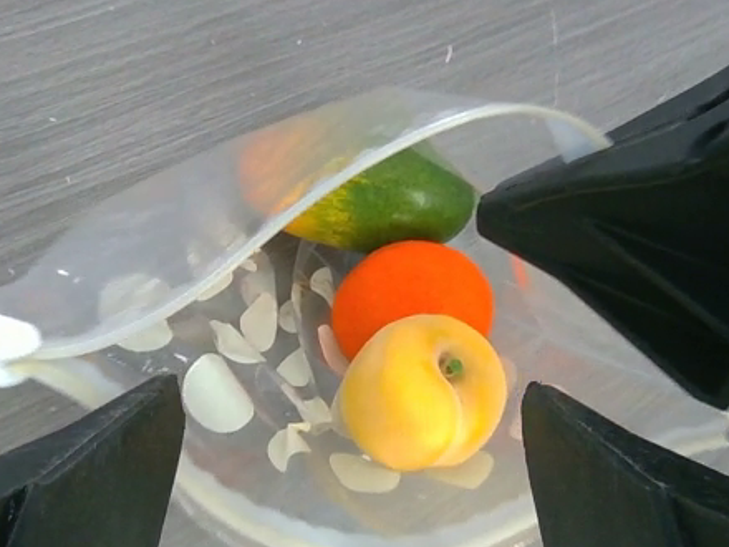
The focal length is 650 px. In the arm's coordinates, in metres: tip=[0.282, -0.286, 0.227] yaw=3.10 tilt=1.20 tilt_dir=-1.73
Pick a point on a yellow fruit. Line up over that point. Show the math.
Yellow fruit: pixel (423, 390)
Going straight down, the gripper lands at: (244, 463)
Gap right in the image ≈ 0.048 m
Gap up in the image ≈ 0.017 m
Image right, in the arm's axes = (cos(yaw), sin(yaw)) = (cos(3.10), sin(3.10)) = (-0.999, 0.042)
Image up, in the arm's axes = (-sin(yaw), cos(yaw)) = (-0.042, -0.999)
Move = gap right × image right + gap up × image up = 0.048 × (-0.999, 0.042) + 0.017 × (-0.042, -0.999) = (-0.049, -0.015) m
Target = tip + move = (0.282, -0.286) + (-0.049, -0.015) = (0.233, -0.301) m
Length of the move = √((-0.049)² + (-0.015)²) = 0.051 m
Lined up already (within 0.02 m)? 0.051 ≥ 0.02, so no
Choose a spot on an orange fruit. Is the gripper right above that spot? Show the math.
Orange fruit: pixel (416, 275)
Going straight down, the gripper lands at: (244, 463)
Gap right in the image ≈ 0.063 m
Gap up in the image ≈ 0.078 m
Image right, in the arm's axes = (cos(yaw), sin(yaw)) = (cos(3.10), sin(3.10)) = (-0.999, 0.042)
Image up, in the arm's axes = (-sin(yaw), cos(yaw)) = (-0.042, -0.999)
Move = gap right × image right + gap up × image up = 0.063 × (-0.999, 0.042) + 0.078 × (-0.042, -0.999) = (-0.066, -0.075) m
Target = tip + move = (0.282, -0.286) + (-0.066, -0.075) = (0.216, -0.361) m
Length of the move = √((-0.066)² + (-0.075)²) = 0.100 m
Lined up (within 0.02 m)? 0.100 ≥ 0.02, so no
